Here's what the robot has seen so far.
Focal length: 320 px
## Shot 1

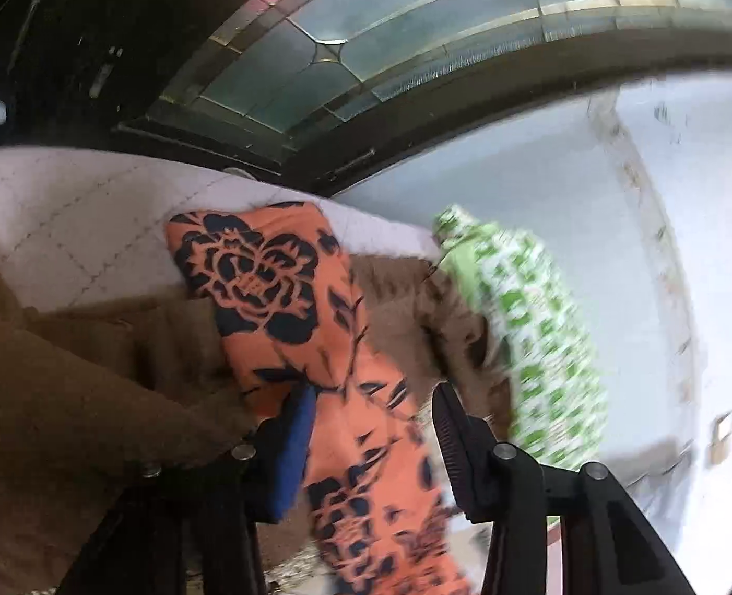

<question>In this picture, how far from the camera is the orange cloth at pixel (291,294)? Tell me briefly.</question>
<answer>That's 0.145 metres.</answer>
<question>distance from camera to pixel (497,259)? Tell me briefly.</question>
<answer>It's about 0.381 metres away.</answer>
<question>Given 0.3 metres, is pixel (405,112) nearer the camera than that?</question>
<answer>no</answer>
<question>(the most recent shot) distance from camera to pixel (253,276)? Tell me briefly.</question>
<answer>The camera is 0.138 metres from pixel (253,276).</answer>
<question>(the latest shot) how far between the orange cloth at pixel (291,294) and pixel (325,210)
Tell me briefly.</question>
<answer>Roughly 0.158 metres.</answer>
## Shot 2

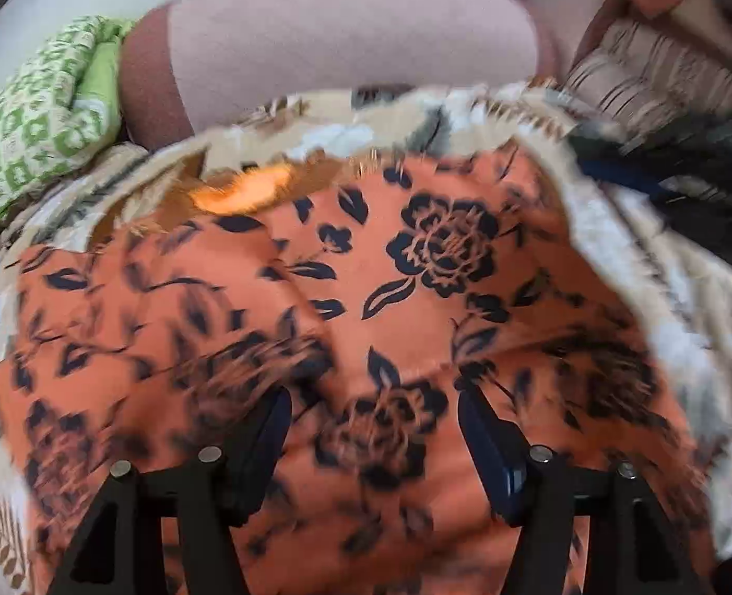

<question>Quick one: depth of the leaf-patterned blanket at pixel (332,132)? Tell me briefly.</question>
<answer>About 0.311 metres.</answer>
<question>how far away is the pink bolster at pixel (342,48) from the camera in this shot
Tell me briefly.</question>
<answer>Looks like 0.356 metres.</answer>
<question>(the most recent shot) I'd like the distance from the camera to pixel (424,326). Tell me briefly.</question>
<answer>It's 0.178 metres away.</answer>
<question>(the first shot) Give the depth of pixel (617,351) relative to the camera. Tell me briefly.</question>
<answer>The camera is 0.609 metres from pixel (617,351).</answer>
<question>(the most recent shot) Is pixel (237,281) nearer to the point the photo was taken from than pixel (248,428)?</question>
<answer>no</answer>
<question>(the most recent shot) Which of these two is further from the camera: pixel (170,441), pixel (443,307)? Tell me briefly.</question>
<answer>I think pixel (443,307).</answer>
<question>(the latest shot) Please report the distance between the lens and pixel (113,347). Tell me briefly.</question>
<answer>It's about 0.154 metres away.</answer>
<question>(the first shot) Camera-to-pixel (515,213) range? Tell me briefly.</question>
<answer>Estimated at 0.738 metres.</answer>
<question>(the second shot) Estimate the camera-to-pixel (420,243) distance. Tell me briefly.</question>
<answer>Depth: 0.202 metres.</answer>
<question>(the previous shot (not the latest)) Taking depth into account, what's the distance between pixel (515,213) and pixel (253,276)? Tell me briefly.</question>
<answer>approx 0.767 metres</answer>
